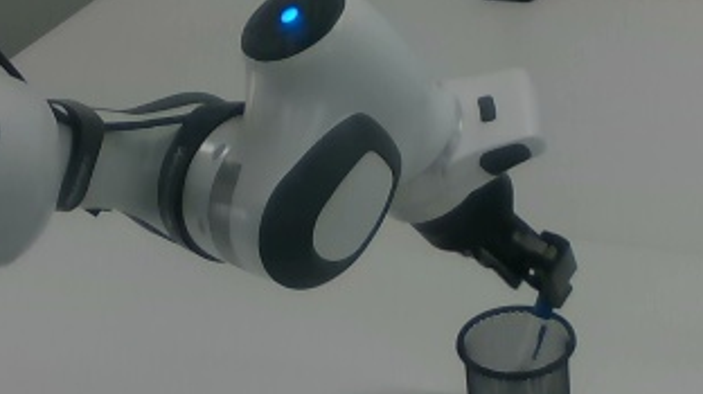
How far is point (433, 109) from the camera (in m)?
0.858
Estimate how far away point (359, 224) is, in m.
0.817
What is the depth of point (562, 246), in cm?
94.7
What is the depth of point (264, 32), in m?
0.802
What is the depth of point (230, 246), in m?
0.820
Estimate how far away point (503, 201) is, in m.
0.937
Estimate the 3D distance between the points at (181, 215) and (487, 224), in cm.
21.9
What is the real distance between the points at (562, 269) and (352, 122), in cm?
23.7
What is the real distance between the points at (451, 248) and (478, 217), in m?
0.036
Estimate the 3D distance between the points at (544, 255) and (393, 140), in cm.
17.0
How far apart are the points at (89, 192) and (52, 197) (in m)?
0.156
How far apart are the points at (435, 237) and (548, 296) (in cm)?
13.0
